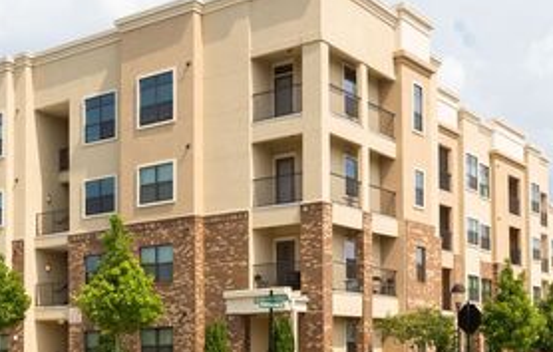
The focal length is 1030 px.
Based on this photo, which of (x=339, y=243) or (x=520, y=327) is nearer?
(x=339, y=243)

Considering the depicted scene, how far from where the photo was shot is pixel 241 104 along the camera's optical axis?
3917 centimetres

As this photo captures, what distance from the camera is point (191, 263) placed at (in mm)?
38973

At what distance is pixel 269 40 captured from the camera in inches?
1531

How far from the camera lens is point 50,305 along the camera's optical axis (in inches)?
1738

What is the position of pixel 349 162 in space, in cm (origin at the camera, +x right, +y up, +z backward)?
(283, 54, -4089)

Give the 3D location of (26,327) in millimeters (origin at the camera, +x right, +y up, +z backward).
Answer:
(-10706, -6488, -43199)

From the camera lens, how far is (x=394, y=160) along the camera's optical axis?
4349 centimetres

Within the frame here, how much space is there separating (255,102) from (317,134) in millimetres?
3180

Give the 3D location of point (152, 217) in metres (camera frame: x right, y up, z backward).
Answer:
(-4.95, -1.66, -40.60)

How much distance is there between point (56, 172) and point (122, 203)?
646 centimetres

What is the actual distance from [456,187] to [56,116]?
2102 centimetres

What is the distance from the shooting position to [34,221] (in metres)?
45.2

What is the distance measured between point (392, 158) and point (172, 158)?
936cm

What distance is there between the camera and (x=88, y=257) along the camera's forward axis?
4232cm

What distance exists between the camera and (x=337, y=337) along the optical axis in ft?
127

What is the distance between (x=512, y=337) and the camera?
47.3 meters

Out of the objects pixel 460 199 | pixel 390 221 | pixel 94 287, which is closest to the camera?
pixel 94 287

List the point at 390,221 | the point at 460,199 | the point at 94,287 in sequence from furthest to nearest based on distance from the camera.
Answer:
the point at 460,199, the point at 390,221, the point at 94,287

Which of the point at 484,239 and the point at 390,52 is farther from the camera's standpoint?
the point at 484,239

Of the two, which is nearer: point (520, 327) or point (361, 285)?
point (361, 285)

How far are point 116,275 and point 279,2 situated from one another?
11990mm

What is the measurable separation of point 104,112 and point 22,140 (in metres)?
4.68
